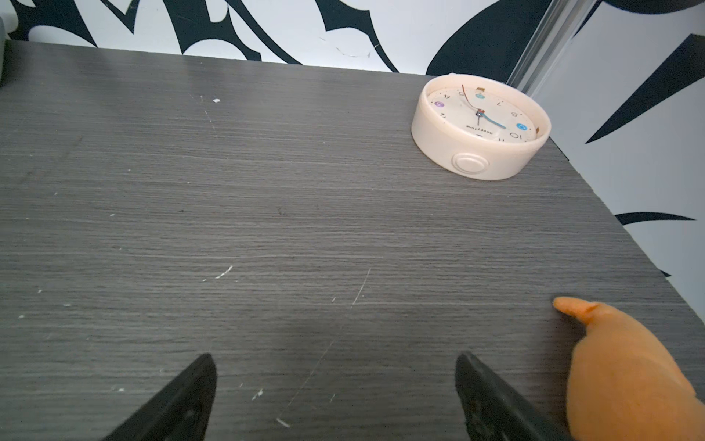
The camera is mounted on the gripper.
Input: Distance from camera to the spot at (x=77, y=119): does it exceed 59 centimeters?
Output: no
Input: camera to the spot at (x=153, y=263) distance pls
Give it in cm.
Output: 16.2 centimeters
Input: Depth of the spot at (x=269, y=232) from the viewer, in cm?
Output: 18.2 centimeters
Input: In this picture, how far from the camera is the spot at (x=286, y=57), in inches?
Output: 15.0 inches
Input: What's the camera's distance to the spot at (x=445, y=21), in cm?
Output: 34.7 centimeters
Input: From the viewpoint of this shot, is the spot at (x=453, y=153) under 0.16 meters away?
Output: no
